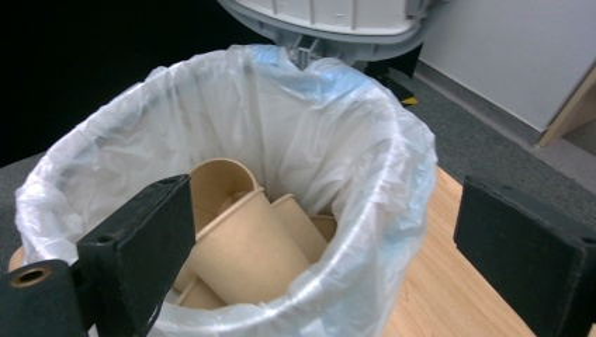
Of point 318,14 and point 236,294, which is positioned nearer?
point 236,294

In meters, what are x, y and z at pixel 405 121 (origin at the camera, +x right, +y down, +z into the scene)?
(0.068, -0.030, 0.192)

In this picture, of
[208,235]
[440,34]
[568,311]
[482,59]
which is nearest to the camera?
[568,311]

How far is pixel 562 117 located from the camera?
122.0 centimetres

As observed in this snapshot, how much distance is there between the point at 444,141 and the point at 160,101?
1385 millimetres

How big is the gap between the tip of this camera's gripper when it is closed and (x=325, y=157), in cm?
15.3

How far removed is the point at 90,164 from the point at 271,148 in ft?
0.487

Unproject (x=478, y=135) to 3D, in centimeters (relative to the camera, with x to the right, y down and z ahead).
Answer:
(83.4, -15.1, 139.5)

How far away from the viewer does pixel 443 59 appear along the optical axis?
1.582 metres

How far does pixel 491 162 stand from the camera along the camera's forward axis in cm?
128.4

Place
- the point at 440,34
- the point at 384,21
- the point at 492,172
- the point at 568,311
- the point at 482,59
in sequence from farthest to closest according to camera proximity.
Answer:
the point at 440,34
the point at 482,59
the point at 492,172
the point at 384,21
the point at 568,311

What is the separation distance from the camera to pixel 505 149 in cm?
133.0

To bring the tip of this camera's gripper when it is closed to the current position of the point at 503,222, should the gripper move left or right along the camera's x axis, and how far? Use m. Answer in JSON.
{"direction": "right", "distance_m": 0.042}

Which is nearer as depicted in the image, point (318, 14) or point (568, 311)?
point (568, 311)

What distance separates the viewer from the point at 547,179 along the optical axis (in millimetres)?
1211

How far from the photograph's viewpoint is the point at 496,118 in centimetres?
144.1

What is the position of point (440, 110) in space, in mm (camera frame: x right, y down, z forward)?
(722, -292, 1530)

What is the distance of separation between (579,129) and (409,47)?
171.8 centimetres

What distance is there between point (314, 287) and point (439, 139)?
142.8 centimetres

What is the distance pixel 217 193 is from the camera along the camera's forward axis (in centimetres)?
29.3

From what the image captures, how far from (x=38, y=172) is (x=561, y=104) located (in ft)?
5.223

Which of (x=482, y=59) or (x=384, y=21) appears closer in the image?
(x=384, y=21)

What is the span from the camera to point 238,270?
18.3 cm

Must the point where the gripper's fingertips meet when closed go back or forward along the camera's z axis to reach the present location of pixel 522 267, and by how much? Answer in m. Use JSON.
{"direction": "back", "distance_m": 0.043}

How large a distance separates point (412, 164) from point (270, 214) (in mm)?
95

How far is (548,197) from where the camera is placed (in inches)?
45.40

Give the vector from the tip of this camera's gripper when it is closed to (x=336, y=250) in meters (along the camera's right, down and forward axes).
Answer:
(0.008, 0.029, 0.020)
